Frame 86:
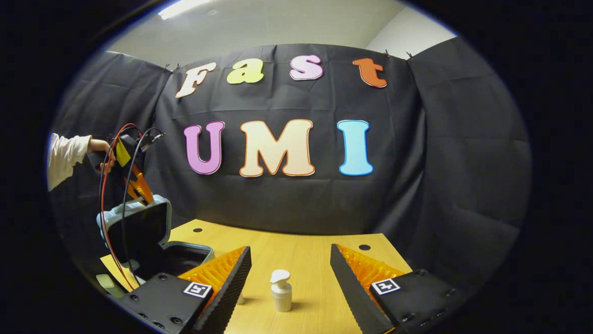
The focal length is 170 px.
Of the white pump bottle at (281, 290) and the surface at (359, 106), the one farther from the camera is the surface at (359, 106).
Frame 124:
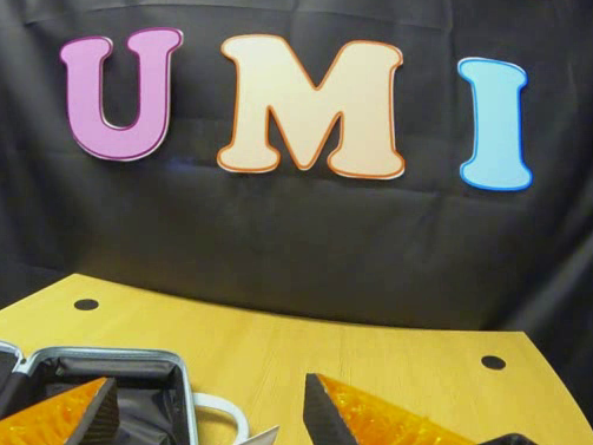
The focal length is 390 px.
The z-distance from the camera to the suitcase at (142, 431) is 15 in.
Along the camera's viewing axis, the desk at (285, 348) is 26 in out.
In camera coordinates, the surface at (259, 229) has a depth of 29 in.
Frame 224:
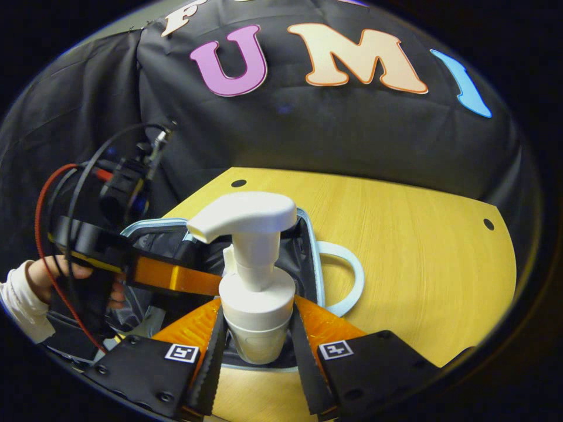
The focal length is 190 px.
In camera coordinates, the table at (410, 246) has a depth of 13 in.
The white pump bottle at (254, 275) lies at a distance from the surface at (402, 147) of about 23 in.
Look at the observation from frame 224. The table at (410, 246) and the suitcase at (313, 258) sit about 9 in from each other.
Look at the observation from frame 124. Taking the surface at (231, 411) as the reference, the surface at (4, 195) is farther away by 11 in.
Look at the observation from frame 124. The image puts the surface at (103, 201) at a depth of 29 in.
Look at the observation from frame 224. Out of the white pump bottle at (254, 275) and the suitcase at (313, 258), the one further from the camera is the suitcase.
